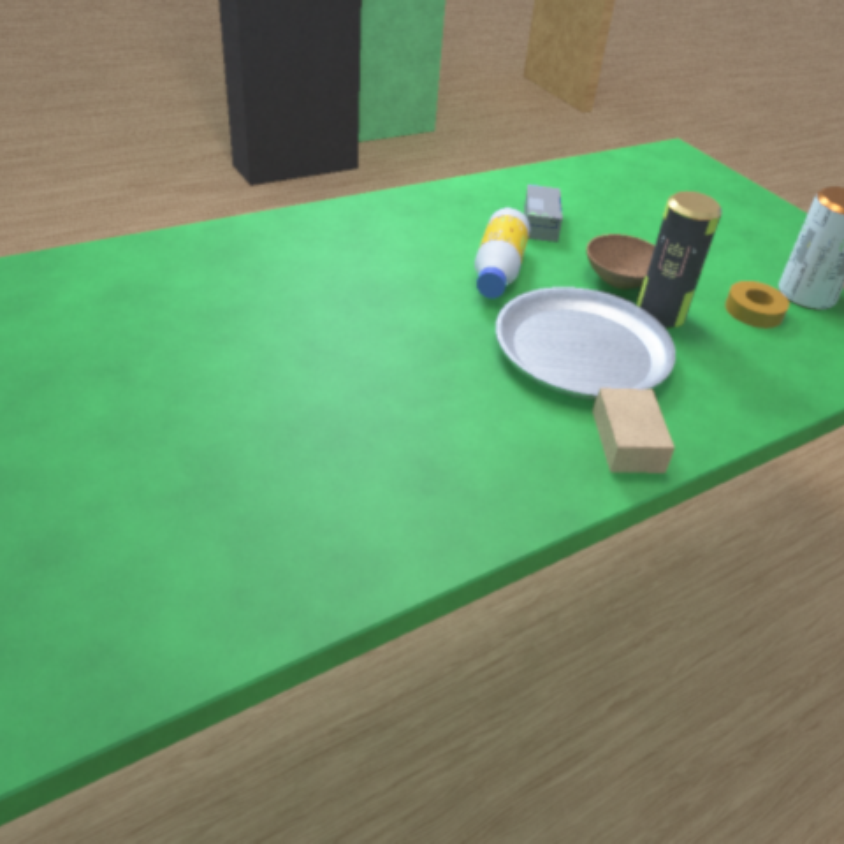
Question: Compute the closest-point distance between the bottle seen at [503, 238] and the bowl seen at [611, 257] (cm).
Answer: 6.7 cm

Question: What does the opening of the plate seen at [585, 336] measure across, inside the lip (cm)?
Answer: 17.0 cm

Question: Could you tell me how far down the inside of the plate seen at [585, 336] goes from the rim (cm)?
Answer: 1.5 cm

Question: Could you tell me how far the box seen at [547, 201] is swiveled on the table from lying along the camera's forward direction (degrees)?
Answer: 2°

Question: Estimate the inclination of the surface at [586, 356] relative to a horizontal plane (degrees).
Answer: 0°

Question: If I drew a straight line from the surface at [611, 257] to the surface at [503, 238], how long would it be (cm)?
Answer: 14.5 cm

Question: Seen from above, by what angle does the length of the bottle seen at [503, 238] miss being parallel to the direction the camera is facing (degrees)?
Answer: 10°

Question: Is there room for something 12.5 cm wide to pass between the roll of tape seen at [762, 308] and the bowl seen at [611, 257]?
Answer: nope

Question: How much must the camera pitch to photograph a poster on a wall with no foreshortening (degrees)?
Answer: 42°

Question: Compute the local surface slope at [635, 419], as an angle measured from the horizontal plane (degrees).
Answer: 0°

